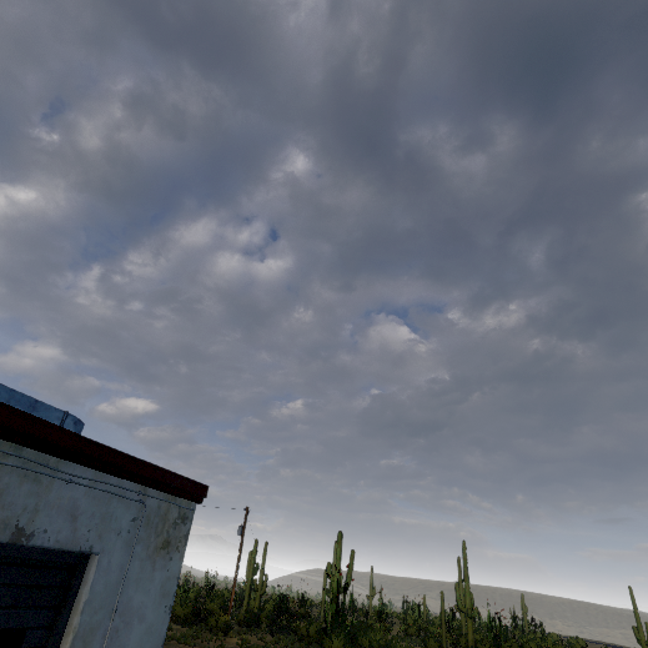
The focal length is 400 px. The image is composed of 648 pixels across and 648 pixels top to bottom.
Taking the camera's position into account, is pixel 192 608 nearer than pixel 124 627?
No

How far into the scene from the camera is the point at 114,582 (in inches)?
158

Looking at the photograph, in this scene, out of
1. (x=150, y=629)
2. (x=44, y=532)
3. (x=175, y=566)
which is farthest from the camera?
(x=175, y=566)

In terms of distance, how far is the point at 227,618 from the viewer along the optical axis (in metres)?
24.1

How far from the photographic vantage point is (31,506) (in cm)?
339

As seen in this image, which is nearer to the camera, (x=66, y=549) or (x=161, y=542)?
(x=66, y=549)

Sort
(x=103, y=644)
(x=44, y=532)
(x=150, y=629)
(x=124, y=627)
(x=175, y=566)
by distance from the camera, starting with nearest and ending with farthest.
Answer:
(x=44, y=532), (x=103, y=644), (x=124, y=627), (x=150, y=629), (x=175, y=566)

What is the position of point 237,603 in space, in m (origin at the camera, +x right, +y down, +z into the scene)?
(-12.48, 40.33, 53.21)

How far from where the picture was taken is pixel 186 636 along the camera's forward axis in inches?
797

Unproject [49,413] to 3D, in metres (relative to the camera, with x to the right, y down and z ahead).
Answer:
(-3.58, 1.21, 4.85)

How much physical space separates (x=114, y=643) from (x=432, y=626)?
64049 mm

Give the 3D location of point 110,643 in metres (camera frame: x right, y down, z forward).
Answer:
(-2.29, 3.44, 3.85)

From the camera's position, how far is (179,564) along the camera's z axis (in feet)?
16.1

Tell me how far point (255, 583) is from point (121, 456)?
40.6m

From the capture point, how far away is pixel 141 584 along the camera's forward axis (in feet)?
14.2

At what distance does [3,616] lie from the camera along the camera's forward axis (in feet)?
10.3

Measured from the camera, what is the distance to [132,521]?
14.3ft

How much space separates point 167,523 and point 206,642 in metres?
23.9

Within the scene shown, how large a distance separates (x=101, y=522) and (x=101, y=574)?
0.53 m

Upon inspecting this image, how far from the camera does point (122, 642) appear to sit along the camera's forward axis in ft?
13.1

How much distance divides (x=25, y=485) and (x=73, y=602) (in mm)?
1397

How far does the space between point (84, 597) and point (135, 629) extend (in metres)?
0.90
